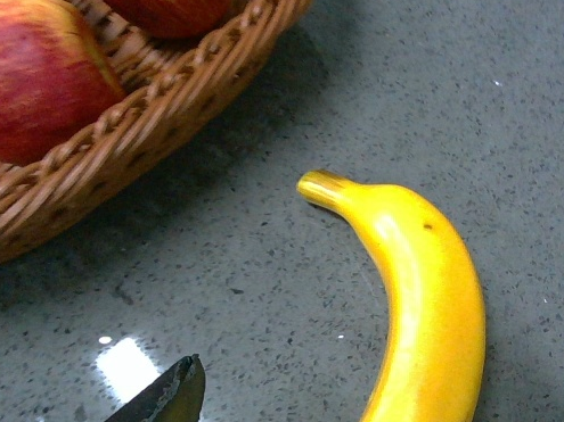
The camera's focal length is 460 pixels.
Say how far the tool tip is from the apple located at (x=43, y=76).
6.5 inches
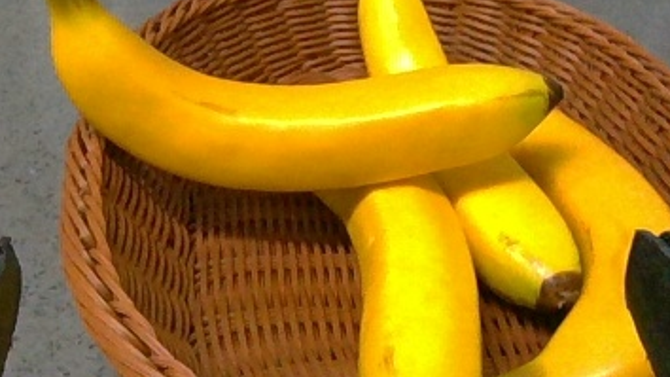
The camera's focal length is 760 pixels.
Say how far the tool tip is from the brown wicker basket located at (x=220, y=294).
8.0 inches
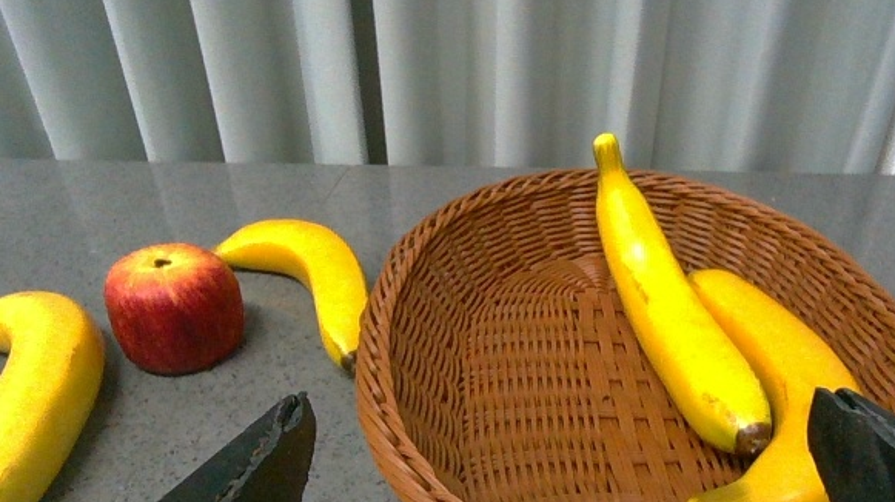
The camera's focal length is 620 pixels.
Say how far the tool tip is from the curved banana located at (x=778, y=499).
6.7 inches
